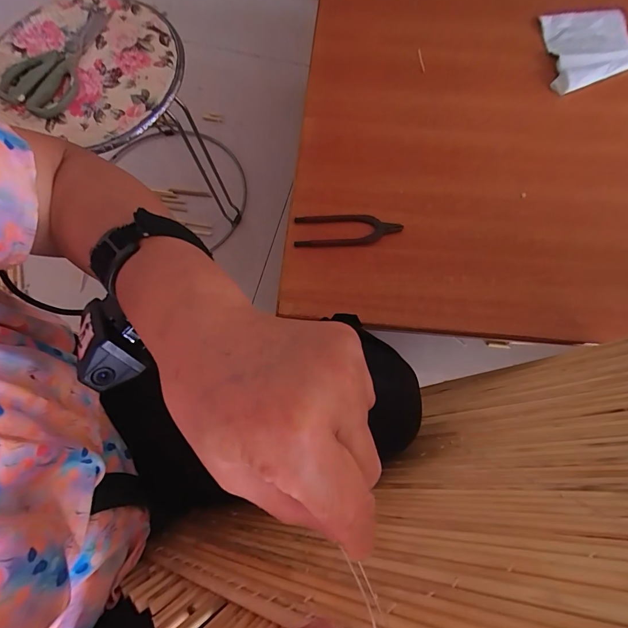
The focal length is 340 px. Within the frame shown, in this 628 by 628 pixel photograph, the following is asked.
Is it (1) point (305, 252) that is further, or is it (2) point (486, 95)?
(2) point (486, 95)

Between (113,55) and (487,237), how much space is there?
598 mm

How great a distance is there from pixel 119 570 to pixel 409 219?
50.4 cm

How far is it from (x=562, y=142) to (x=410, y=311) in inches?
14.60

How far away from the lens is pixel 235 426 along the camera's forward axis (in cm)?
11.7

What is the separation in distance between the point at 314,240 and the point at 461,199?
0.735 feet

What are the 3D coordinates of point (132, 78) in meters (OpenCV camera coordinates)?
(-0.256, -0.332, 0.488)

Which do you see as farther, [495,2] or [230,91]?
[230,91]

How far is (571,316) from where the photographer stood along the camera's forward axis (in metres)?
0.46

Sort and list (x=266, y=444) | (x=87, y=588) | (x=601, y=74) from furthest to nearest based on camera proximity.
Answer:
1. (x=601, y=74)
2. (x=87, y=588)
3. (x=266, y=444)

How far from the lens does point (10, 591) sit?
18.0 cm

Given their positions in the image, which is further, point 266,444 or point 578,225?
point 578,225

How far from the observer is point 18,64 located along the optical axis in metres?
0.49

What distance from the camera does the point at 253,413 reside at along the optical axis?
0.374 feet

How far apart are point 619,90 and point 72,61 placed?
824 millimetres

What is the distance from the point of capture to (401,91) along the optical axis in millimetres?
528

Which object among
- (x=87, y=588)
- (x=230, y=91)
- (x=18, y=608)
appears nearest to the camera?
(x=18, y=608)

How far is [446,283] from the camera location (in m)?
0.47

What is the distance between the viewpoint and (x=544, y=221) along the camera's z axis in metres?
0.49

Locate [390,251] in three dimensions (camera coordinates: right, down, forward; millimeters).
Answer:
(109, -88, 486)

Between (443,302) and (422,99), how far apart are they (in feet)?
1.08

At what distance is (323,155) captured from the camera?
54.7 centimetres

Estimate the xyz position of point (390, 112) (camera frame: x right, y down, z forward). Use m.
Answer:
(0.121, -0.317, 0.542)
